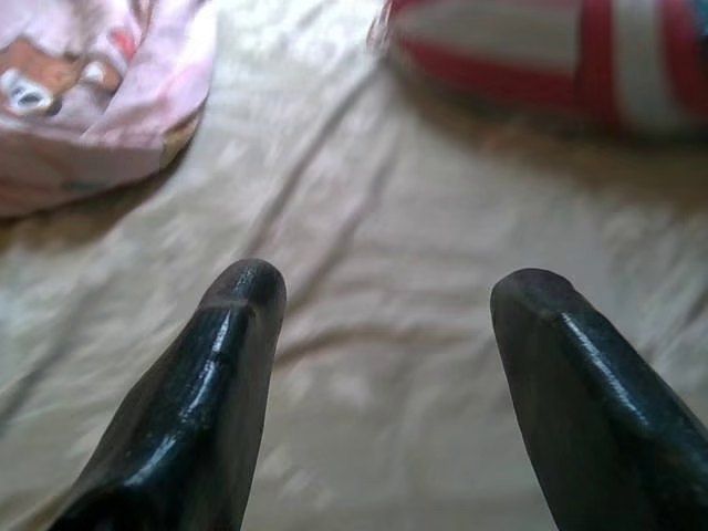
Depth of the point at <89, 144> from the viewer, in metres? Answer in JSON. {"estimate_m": 0.406}
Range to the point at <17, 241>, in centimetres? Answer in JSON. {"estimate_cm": 39.7}
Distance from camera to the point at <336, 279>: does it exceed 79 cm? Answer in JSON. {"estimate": false}
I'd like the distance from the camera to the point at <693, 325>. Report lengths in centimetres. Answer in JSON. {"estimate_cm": 49.1}
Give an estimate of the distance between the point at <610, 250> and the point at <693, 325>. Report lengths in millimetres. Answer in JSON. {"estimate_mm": 120}
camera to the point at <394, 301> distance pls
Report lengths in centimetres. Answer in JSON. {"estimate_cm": 43.9}
